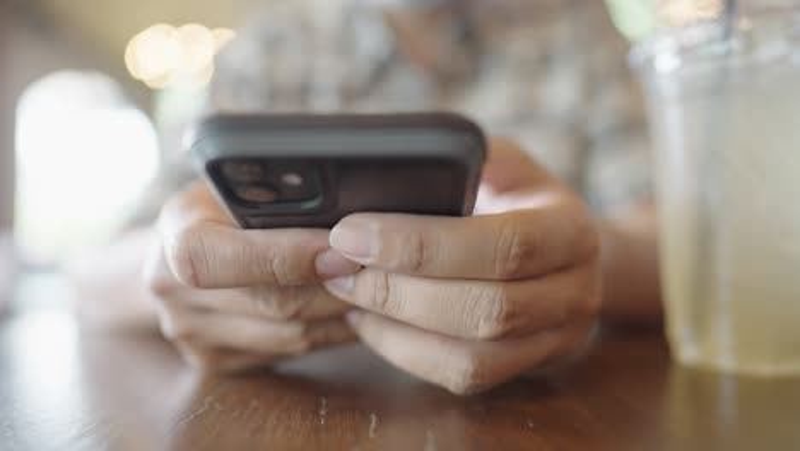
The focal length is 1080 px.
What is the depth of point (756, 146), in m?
0.387
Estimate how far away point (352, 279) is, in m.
0.342
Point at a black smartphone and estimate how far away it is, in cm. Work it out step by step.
Pixel: (337, 164)
Opposite edges: (197, 164), (484, 161)
Apparent span = sqrt((484 - 197)^2 + (164 - 161)^2) = 287 px
Actual span ≈ 8.0 cm
Distance from the camera = focal length * actual span / apparent span = 1080 * 8.0 / 287 = 30.1 cm
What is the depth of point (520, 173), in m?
0.401
